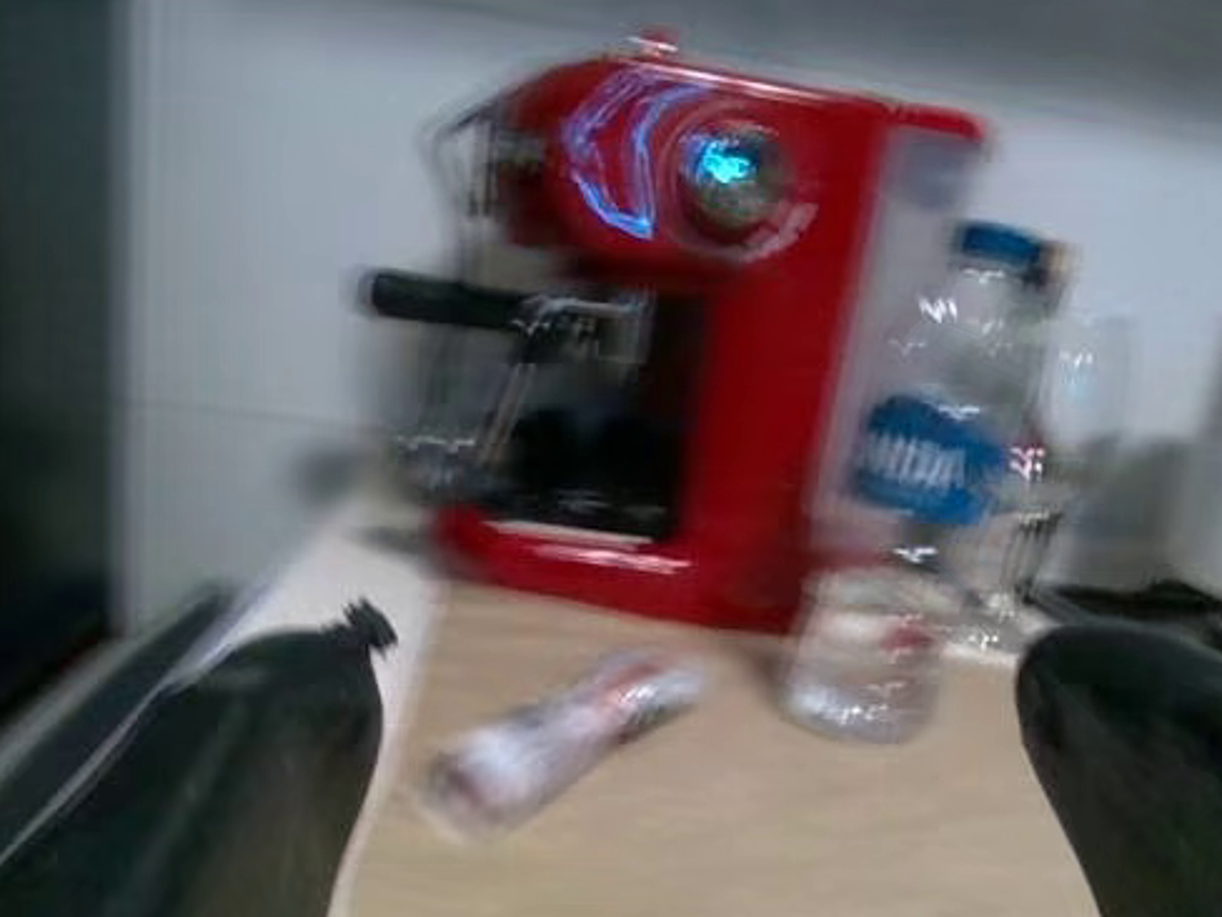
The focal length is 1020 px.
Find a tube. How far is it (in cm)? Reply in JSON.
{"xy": [557, 730], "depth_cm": 34.6}
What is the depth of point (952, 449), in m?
0.40
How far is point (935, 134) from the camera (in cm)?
48.6
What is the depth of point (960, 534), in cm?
41.0
